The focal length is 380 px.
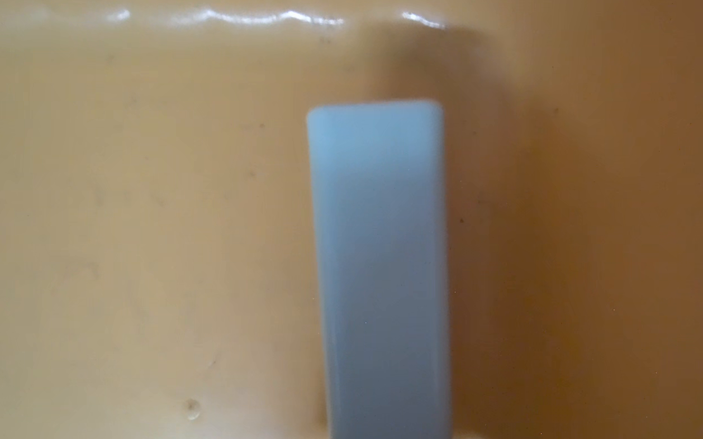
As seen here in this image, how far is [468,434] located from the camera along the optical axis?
3.90 inches

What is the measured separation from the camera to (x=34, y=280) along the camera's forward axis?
0.383 feet

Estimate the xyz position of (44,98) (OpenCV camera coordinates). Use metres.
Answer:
(-0.084, -0.030, 0.117)

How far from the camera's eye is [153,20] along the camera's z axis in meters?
0.111

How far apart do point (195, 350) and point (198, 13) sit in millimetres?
86

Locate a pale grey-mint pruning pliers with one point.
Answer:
(383,300)

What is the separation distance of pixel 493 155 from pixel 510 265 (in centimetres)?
2.9

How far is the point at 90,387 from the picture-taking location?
0.114 m

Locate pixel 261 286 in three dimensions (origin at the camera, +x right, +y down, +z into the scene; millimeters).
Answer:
(-25, 19, 111)

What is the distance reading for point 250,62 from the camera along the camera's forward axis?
112 millimetres

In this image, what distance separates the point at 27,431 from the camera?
11.6 cm

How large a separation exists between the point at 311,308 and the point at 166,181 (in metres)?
0.053

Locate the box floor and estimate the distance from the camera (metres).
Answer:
[86,213], 0.116 metres

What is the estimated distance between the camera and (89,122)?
0.116 meters

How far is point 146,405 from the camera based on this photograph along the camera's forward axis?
0.370 feet

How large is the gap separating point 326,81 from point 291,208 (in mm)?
34
